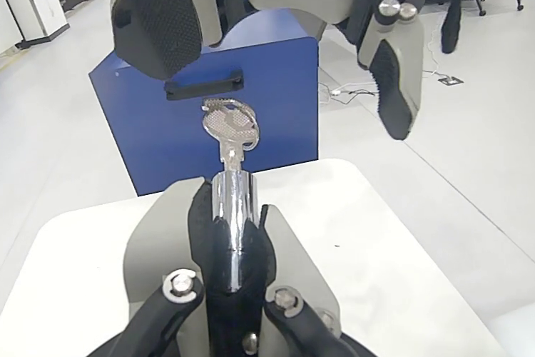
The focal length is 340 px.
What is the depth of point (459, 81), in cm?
224.7
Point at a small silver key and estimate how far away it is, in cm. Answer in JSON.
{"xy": [230, 121], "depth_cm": 14.9}
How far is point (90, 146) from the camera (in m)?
2.25
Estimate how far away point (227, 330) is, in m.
0.10
